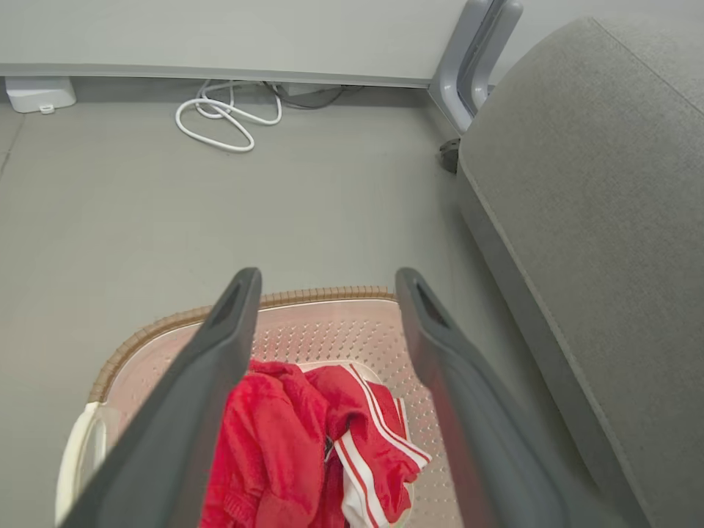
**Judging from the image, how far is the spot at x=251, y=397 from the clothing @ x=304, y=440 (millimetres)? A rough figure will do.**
It comes to 54 mm.

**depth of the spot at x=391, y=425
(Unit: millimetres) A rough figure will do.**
Close to 341 mm.

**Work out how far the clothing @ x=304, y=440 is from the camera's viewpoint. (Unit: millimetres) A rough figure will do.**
The camera is 271 mm from the clothing @ x=304, y=440.

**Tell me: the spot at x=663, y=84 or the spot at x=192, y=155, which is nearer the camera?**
Looks like the spot at x=663, y=84.

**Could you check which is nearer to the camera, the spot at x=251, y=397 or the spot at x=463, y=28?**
It's the spot at x=251, y=397.

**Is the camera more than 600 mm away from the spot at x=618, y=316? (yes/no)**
No

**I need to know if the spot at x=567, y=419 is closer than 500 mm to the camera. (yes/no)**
Yes

